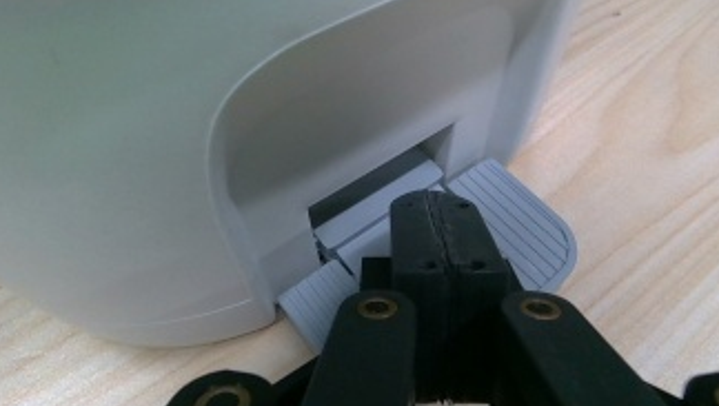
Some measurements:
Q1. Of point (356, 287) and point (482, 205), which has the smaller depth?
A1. Point (356, 287), by the look of it.

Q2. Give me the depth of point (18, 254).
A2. 7.5 cm.

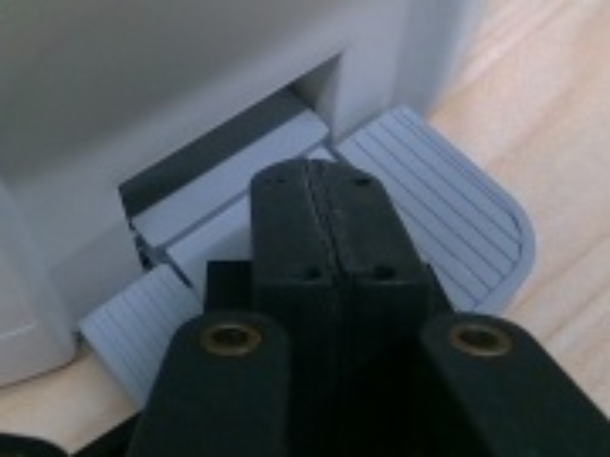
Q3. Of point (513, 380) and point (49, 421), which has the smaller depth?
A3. Point (513, 380), by the look of it.

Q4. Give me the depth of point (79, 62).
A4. 7.0 cm.

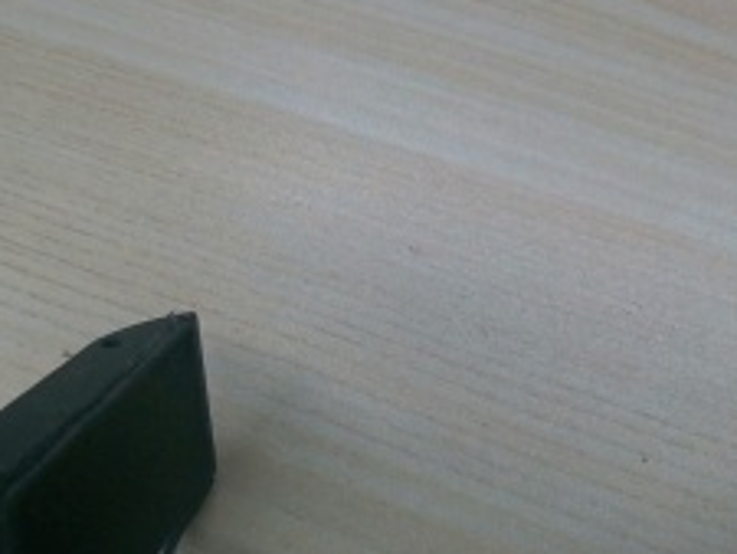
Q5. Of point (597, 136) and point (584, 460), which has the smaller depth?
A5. Point (584, 460), by the look of it.

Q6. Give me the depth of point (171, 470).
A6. 7.9 cm.

